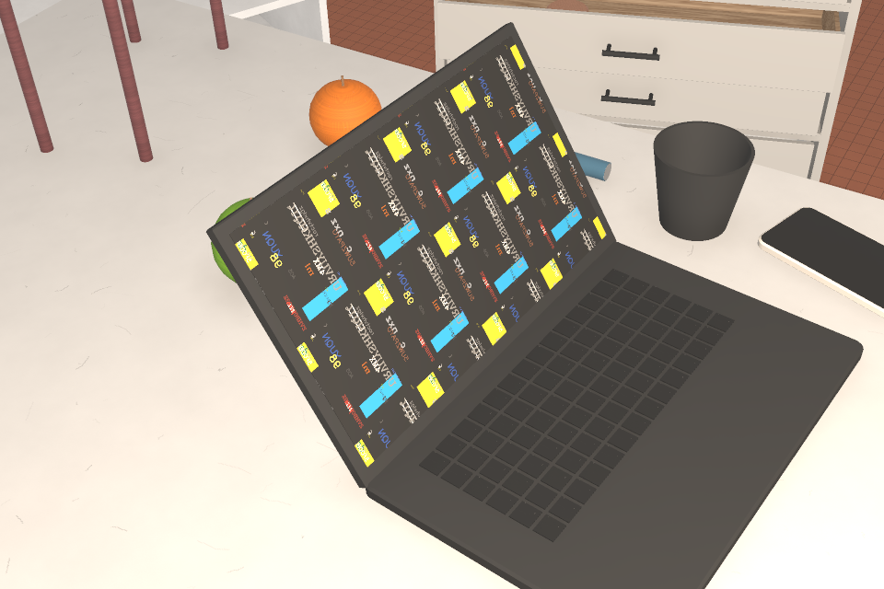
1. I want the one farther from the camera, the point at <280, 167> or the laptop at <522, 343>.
The point at <280, 167>.
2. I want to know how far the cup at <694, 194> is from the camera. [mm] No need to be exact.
950 mm.
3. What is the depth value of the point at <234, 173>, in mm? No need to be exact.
1088 mm.
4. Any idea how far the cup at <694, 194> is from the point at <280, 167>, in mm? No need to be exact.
396 mm.
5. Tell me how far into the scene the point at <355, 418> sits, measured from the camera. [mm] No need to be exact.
778 mm.
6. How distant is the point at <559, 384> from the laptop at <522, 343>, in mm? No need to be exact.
51 mm.
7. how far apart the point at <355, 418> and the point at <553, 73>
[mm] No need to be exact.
1583 mm.
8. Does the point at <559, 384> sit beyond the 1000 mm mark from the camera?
No.
